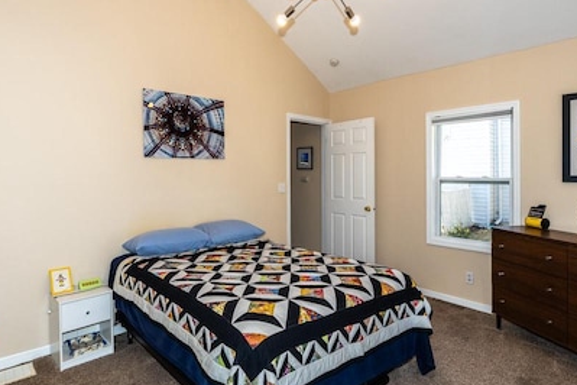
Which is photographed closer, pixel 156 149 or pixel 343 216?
pixel 156 149

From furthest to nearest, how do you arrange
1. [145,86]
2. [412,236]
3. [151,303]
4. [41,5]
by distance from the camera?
1. [412,236]
2. [145,86]
3. [41,5]
4. [151,303]

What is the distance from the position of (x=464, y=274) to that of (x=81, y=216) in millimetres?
3588

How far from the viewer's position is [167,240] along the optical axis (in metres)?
3.11

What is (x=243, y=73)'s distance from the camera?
4254 mm

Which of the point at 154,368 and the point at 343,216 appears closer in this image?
the point at 154,368

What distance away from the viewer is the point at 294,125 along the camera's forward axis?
6.00 m

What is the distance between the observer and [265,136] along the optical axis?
14.6 feet

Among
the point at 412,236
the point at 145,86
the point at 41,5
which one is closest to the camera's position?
the point at 41,5

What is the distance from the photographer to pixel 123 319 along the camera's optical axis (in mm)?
2852

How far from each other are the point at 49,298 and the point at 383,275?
2436 millimetres

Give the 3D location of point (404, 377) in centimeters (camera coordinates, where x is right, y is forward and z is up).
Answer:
(77, 259, -124)

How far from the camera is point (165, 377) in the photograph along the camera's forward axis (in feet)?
8.19

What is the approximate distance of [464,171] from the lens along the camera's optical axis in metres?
4.16

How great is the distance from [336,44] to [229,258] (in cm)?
270

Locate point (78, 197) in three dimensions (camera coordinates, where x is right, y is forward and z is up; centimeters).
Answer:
(-165, 299, -5)

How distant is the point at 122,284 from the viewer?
9.15 feet

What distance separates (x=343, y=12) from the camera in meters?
4.03

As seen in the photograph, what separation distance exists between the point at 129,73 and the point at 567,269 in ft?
11.9

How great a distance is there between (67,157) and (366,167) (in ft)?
10.2

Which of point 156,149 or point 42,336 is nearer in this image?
point 42,336

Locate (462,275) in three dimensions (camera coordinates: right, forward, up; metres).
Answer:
(1.73, 4.03, -0.85)

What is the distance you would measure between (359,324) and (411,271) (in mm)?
2550
